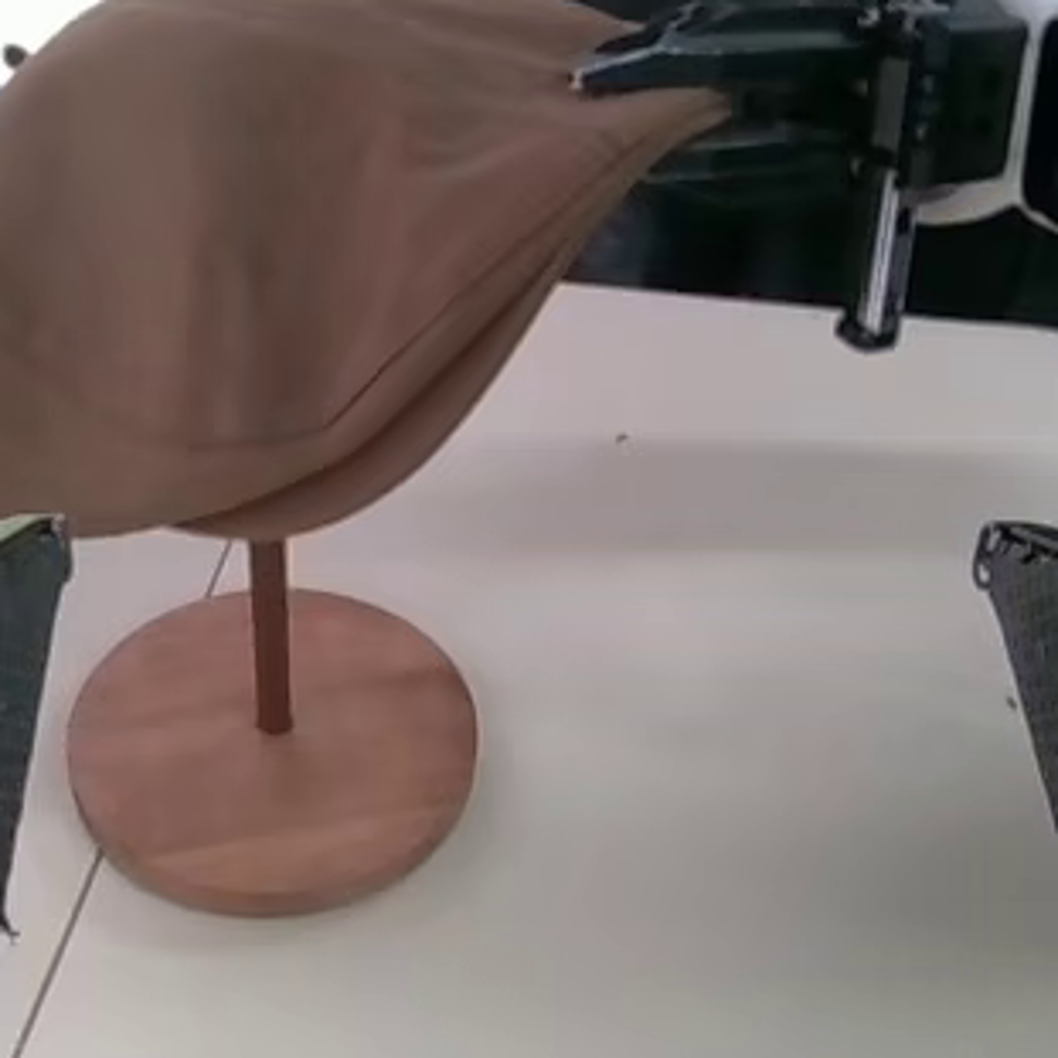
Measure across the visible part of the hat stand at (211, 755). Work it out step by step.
Physical size ≈ 13.6 cm
Endpoints: (69, 755), (474, 755)
Apparent size = 474 - 69 = 405 px
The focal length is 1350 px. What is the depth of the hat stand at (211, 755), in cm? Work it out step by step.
Distance from the camera = focal length × physical size / apparent size = 1350 × 13.6 / 405 = 45.3 cm
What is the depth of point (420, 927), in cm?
41.2
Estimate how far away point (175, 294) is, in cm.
30.6
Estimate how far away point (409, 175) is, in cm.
30.9
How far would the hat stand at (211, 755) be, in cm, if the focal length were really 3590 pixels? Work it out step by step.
Distance from the camera = focal length × physical size / apparent size = 3590 × 13.6 / 405 = 120.6 cm
